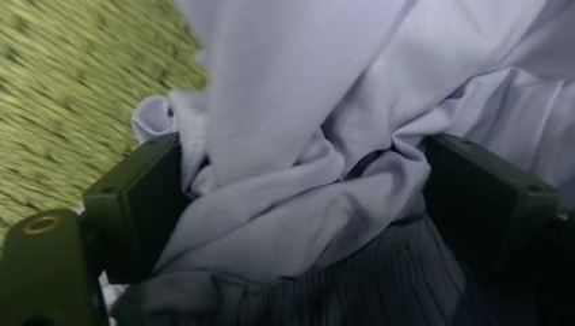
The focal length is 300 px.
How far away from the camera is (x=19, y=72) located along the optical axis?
0.394 feet

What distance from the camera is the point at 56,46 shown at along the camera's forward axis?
0.12 metres

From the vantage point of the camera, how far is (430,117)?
0.10 meters

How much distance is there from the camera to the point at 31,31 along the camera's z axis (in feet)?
0.38

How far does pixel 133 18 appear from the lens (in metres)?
0.12

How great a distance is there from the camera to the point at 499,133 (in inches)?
4.06

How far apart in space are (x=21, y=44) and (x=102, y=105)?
3.5 cm

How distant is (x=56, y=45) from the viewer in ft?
0.39

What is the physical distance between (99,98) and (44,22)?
33mm

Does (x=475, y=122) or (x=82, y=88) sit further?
(x=82, y=88)

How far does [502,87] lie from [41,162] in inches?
7.48

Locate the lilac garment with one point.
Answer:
[326,122]

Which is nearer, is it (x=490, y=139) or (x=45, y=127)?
(x=490, y=139)

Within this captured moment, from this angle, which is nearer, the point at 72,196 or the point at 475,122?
the point at 475,122

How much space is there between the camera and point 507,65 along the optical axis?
0.10 metres

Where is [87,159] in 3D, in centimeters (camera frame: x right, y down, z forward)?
(-9.3, -0.2, 13.6)

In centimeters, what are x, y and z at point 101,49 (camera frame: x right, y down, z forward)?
(-7.9, -4.8, 12.4)

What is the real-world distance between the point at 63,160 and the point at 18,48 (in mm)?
48
